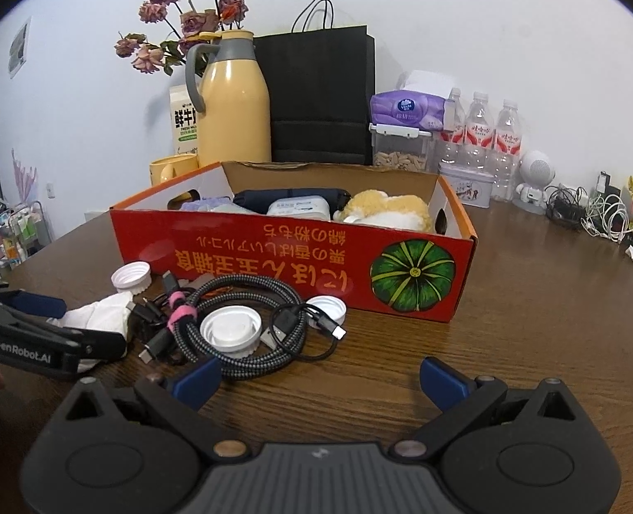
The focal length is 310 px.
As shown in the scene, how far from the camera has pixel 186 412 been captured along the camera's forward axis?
0.214ft

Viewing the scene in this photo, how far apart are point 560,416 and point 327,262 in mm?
176

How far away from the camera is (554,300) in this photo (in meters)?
0.242

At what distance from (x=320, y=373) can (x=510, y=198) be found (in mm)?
606

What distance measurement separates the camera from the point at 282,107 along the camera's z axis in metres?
0.577

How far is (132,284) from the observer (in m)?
0.243

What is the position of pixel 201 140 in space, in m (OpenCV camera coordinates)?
(-0.206, -0.213, 0.500)

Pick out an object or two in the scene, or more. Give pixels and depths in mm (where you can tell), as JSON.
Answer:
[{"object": "coiled braided cable", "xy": [294, 338]}, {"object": "plush toy", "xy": [387, 211], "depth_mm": 282}, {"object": "black bag", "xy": [321, 96], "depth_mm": 540}, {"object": "red cardboard box", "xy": [296, 261], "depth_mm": 224}]

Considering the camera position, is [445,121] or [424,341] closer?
[424,341]

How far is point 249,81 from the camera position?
1.511 ft

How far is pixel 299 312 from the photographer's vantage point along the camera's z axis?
199 mm

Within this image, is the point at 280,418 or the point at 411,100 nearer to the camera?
the point at 280,418

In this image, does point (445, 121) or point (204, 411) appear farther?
point (445, 121)

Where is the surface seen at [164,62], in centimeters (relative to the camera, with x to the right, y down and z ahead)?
(-33.6, -44.3, 52.3)

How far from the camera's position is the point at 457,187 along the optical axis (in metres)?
0.506

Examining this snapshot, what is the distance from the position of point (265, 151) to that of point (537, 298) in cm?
48.5

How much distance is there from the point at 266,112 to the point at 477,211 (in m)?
0.411

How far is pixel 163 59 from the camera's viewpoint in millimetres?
518
